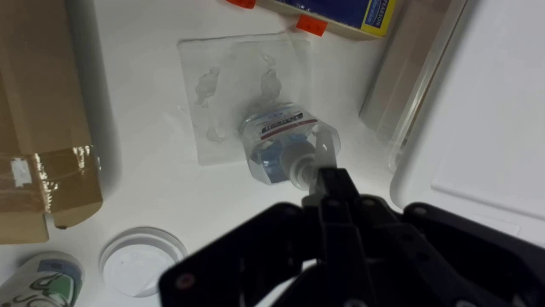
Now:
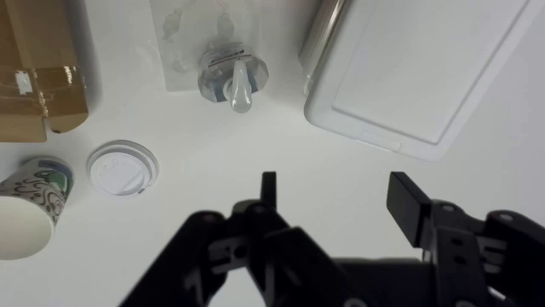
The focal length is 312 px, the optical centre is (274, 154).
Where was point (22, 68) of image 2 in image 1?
[20, 154]
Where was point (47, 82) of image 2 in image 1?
[50, 168]
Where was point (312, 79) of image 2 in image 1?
[400, 151]
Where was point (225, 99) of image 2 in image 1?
[286, 179]
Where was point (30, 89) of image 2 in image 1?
[28, 180]
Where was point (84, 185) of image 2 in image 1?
[96, 284]
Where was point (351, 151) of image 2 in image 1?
hidden
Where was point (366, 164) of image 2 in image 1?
hidden
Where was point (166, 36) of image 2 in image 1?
[200, 100]
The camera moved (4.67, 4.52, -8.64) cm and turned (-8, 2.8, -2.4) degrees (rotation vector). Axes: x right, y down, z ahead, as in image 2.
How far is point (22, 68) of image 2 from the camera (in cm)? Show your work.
Same point in image 1: (20, 154)
Lens distortion: small
Without the rotation = (20, 154) rotated by (8, -2.8, 2.4) degrees = (-9, 98)
Parallax in x = -9 − 22 = -31 px
Pixels from centre = -9 − 274 = -283 px
Depth = (focal length × move right − pixels from centre × move ahead) / parallax = (312 × 4.67 − (-283) × (-8.64)) / (-31) = (1457.04 − 2445.12) / (-31) = -988.08 / (-31) = 31.9 cm
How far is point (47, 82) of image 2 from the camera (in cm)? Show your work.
Same point in image 1: (50, 168)
Lens distortion: small
Without the rotation = (50, 168) rotated by (8, -2.8, 2.4) degrees = (25, 114)
Parallax in y = 114 − 82 = 32 px
Pixels from centre = 114 − 154 = -40 px
Depth = (focal length × move down − pixels from centre × move ahead) / parallax = (312 × 4.52 − (-40) × (-8.64)) / 32 = (1410.24 − 345.6) / 32 = 1064.64 / 32 = 33.3 cm
